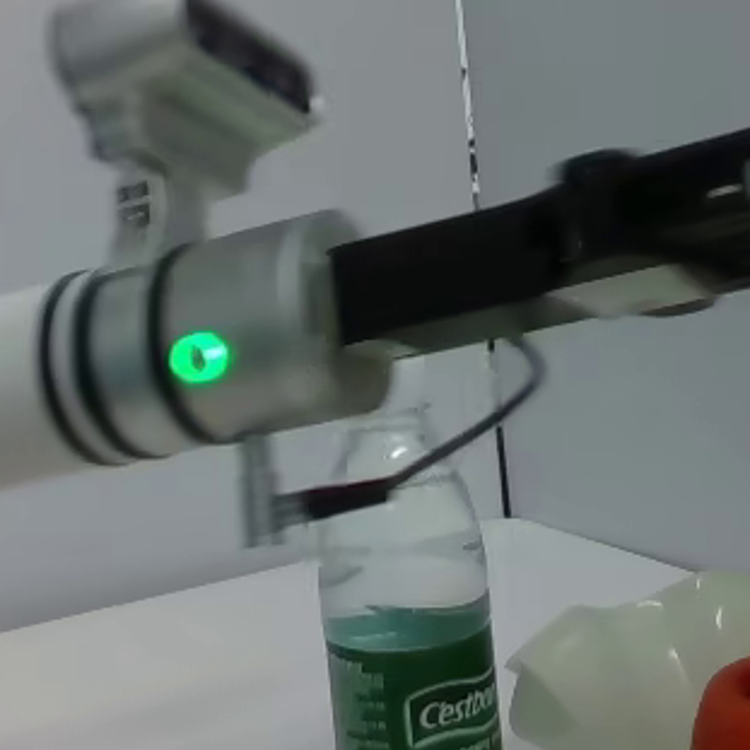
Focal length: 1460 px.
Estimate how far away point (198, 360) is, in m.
0.436
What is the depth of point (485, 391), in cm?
102.4
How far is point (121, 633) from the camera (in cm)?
84.7
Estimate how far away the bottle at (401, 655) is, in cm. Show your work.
Physical span ≈ 5.7 cm
Edge pixels: (328, 662), (489, 647)
Apparent span = √((489 − 328)² + (662 − 647)²) = 162 px
Distance = focal length × physical span / apparent span = 1460 × 5.7 / 162 = 51.4 cm
